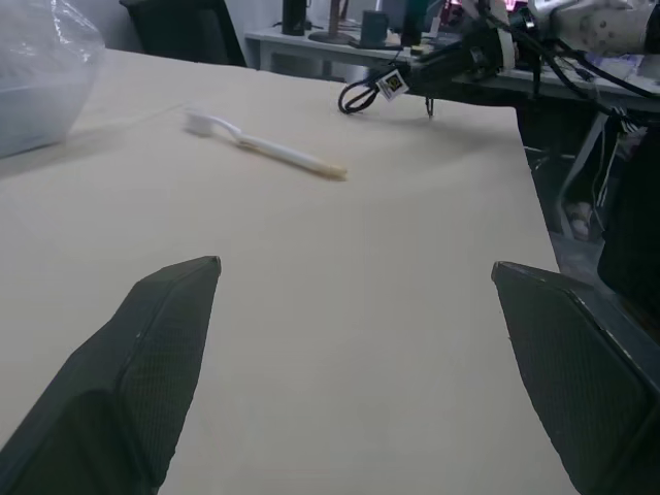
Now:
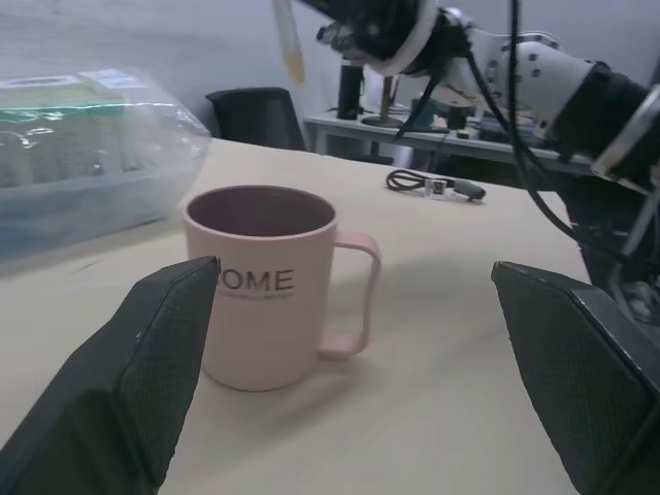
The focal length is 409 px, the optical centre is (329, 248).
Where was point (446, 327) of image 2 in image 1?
[381, 253]
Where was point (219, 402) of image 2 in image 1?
hidden
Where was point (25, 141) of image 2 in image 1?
out of view
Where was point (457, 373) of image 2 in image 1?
[390, 304]
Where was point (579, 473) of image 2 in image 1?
on the gripper
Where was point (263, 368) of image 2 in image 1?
hidden
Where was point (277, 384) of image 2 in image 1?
hidden
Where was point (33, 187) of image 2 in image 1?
out of view
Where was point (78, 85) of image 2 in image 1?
out of view
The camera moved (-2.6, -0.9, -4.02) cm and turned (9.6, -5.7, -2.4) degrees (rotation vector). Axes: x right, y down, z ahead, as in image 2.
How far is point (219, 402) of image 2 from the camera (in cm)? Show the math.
Same point in image 1: hidden, so can't triangulate
Estimated depth ≈ 21.1 cm
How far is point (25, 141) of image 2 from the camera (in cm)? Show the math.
Same point in image 1: out of view, so can't triangulate
Estimated depth ≈ 30.9 cm
